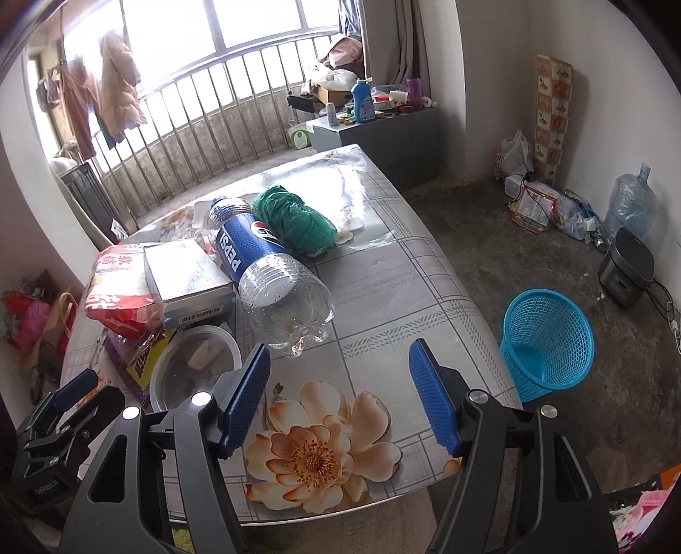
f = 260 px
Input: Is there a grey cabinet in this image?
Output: yes
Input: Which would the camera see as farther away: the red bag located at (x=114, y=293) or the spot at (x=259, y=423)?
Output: the red bag located at (x=114, y=293)
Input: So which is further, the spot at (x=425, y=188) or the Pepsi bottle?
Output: the spot at (x=425, y=188)
